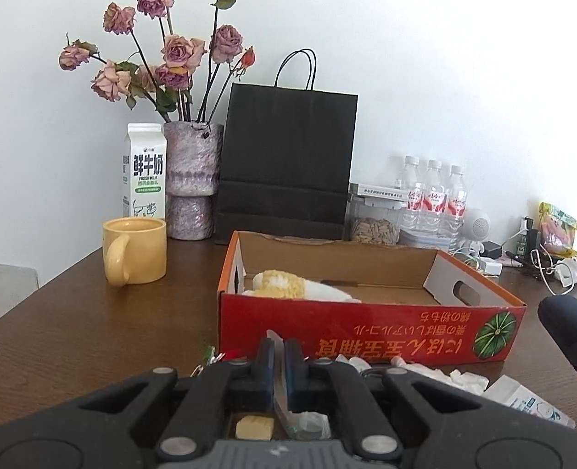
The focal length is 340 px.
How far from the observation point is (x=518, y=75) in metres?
0.73

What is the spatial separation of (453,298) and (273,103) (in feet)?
1.57

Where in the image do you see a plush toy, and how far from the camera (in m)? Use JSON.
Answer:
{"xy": [296, 287], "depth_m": 0.354}

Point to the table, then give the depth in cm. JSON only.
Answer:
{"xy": [98, 322], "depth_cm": 32.6}

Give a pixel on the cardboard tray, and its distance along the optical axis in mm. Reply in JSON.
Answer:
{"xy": [369, 327], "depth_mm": 289}

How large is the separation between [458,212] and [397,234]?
19.3 centimetres

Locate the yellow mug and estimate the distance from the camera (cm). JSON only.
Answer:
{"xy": [135, 251], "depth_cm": 42.8}

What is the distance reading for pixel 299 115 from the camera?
648 mm

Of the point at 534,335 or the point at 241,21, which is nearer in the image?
the point at 534,335

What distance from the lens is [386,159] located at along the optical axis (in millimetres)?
776

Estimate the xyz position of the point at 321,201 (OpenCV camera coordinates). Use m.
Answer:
(0.064, -0.065, 0.675)

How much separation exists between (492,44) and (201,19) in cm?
75.9

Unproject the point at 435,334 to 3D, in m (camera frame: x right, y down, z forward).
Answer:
(0.142, 0.093, 0.298)

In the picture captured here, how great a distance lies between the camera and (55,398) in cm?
20.3

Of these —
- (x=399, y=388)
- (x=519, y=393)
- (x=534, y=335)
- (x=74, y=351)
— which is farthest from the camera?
(x=534, y=335)

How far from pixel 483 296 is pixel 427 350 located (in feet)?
0.49

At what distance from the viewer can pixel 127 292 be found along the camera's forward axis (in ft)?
1.35

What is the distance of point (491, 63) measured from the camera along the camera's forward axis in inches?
28.58

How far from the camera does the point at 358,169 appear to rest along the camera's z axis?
2.554 ft

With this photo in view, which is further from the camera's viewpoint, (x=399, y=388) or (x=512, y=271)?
(x=512, y=271)

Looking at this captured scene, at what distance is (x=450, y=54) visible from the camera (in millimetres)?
721
